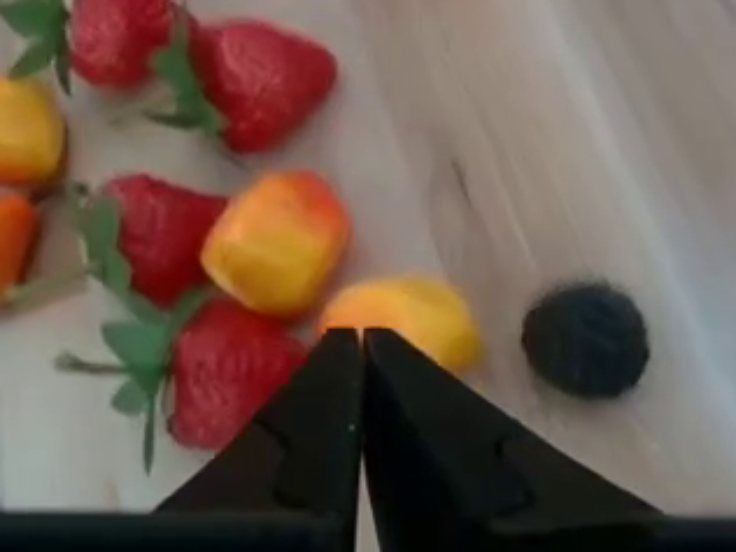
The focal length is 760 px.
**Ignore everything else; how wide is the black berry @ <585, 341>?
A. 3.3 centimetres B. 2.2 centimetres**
B

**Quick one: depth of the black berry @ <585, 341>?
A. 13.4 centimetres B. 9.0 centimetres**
A

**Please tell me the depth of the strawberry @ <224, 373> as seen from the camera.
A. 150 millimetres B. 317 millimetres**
A

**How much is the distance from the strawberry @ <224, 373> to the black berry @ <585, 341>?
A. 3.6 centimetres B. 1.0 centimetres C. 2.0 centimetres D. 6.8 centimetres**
D

